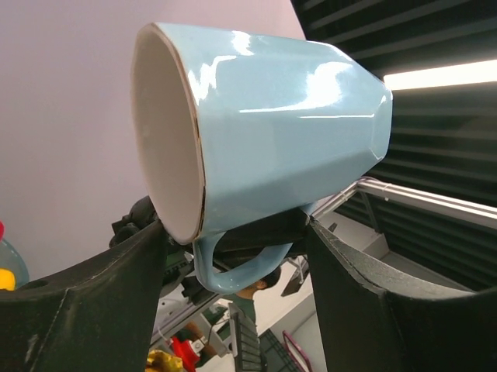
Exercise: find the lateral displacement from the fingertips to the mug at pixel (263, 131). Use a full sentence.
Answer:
Seen from the wrist camera, the mug at pixel (263, 131) is offset from the fingertips by 0.010 m right.
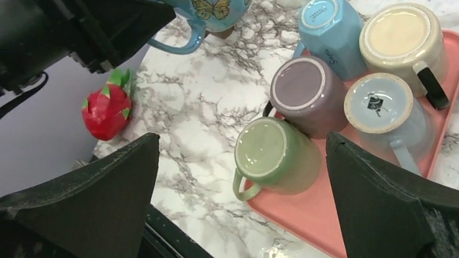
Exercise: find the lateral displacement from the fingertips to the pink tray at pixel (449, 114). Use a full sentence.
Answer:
Seen from the wrist camera, the pink tray at pixel (449, 114) is offset from the fingertips by 0.226 m right.
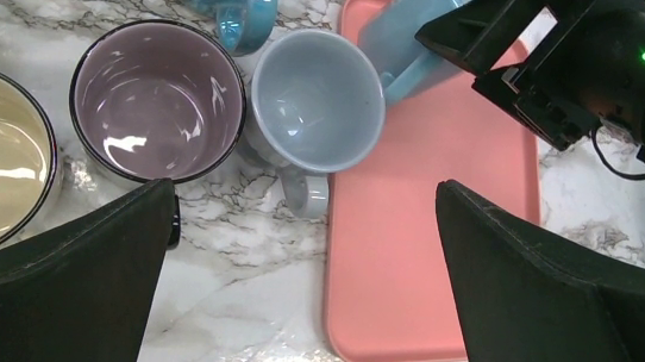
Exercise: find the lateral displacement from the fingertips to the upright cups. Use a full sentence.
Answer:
Seen from the wrist camera, the upright cups are offset from the fingertips by 0.109 m left.
